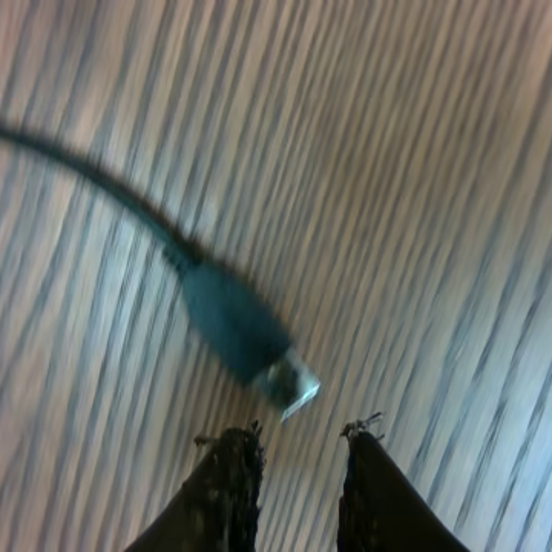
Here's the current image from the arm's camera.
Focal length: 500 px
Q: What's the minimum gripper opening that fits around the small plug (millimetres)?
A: About 17 mm
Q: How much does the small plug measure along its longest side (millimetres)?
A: About 45 mm
